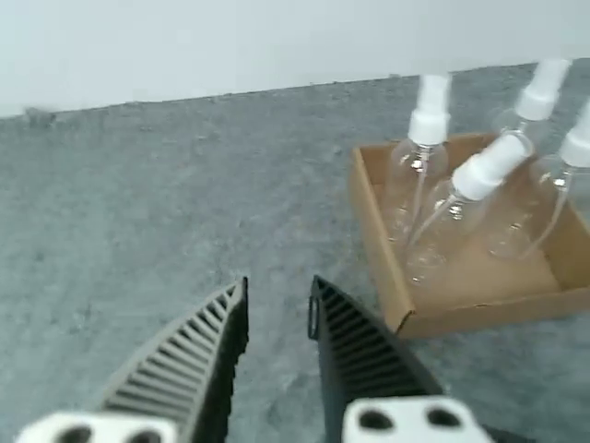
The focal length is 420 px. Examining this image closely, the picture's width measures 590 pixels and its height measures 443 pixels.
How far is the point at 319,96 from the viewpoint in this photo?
43.6 centimetres

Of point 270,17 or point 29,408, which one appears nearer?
point 29,408

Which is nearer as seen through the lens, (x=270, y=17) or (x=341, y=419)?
(x=341, y=419)

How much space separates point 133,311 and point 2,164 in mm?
224

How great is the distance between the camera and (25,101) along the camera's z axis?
1.448 feet

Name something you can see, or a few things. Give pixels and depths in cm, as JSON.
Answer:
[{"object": "bare white wall", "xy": [231, 47], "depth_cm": 41.8}]

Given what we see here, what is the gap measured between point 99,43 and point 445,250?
36.9 centimetres

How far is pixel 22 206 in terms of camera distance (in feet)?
1.205

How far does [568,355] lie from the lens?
27.6cm

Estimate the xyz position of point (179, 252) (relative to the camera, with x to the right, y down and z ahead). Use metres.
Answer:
(-0.092, 0.021, 0.332)

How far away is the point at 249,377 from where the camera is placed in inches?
11.05

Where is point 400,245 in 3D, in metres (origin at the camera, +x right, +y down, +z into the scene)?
(0.084, 0.016, 0.330)

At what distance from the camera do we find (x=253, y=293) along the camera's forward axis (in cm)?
31.1

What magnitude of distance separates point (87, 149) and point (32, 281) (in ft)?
0.459

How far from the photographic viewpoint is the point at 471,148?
340 mm

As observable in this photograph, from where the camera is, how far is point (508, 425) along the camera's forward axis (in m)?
0.258

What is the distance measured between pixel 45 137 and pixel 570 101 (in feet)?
1.745

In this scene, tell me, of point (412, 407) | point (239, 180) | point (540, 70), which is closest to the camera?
point (412, 407)
